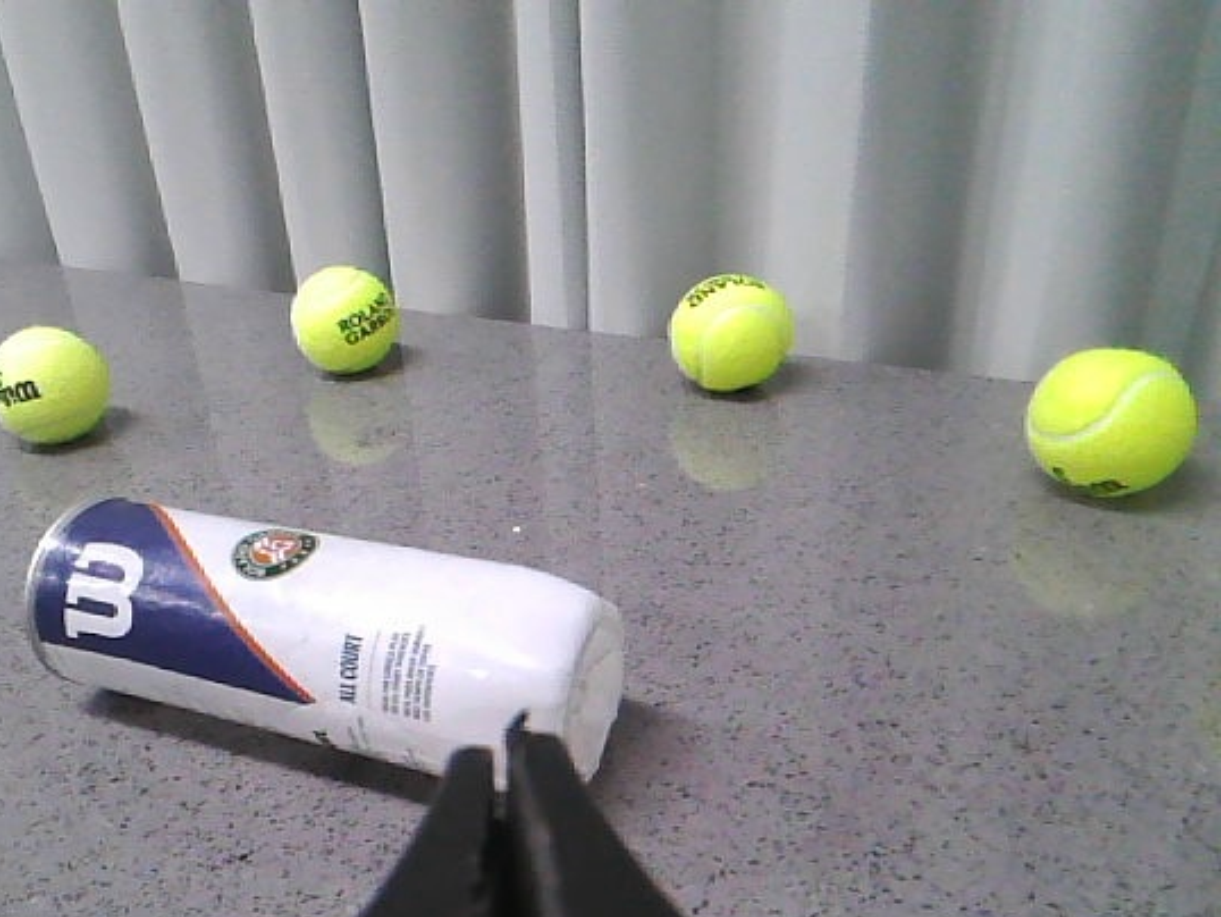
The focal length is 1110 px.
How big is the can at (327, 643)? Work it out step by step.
Actual span ≈ 20.9 cm
Opposite edges: (27, 592), (620, 693)
Apparent span = √((620 − 27)² + (693 − 592)²) = 602 px
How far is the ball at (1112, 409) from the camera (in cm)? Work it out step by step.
Actual span ≈ 6.5 cm
Opposite edges: (1112, 348), (1112, 493)
Apparent span = 493 − 348 = 145 px
Depth = focal length × actual span / apparent span = 1110 × 6.5 / 145 = 49.8 cm
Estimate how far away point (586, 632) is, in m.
0.332
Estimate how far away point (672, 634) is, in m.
0.448
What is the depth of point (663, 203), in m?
0.703
